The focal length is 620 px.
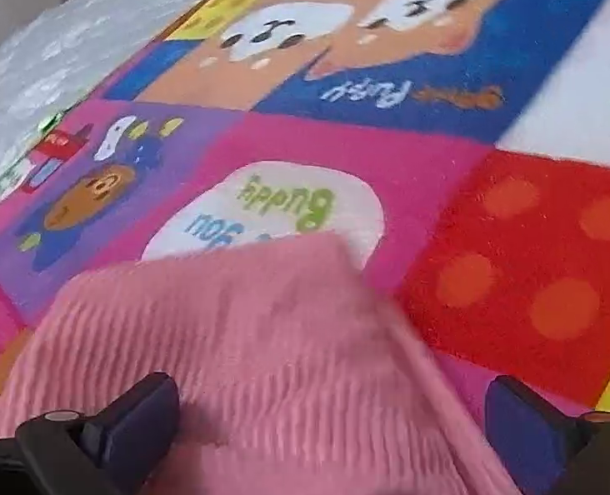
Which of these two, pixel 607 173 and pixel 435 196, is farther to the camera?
pixel 435 196

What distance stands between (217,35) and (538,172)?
41.0cm

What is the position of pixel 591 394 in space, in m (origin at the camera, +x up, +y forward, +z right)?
(-0.043, 0.164, 0.083)

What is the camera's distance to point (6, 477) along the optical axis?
7.4 cm

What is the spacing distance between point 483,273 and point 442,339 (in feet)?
0.098

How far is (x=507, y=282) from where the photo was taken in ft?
0.684

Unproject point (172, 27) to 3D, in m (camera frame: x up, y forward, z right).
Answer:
(0.251, 0.670, -0.154)

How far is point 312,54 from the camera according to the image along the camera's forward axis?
0.431m

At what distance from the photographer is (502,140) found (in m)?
0.261

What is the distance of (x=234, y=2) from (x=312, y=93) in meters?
0.296

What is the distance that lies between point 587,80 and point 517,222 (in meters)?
0.094

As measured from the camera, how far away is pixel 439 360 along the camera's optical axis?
202 mm

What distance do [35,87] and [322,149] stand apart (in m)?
0.731

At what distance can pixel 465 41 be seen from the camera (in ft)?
1.107

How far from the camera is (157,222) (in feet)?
1.172

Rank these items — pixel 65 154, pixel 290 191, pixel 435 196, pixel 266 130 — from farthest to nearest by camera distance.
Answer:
pixel 65 154 → pixel 266 130 → pixel 290 191 → pixel 435 196

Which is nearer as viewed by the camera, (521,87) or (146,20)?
(521,87)

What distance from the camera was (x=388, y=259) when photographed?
0.247m

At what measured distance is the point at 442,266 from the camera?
23.1cm

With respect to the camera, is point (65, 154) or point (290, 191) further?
point (65, 154)

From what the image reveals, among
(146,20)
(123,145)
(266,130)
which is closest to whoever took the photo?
(266,130)

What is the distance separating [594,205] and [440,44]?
176 mm

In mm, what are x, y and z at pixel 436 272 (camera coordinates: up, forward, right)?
(-10, 229, 49)
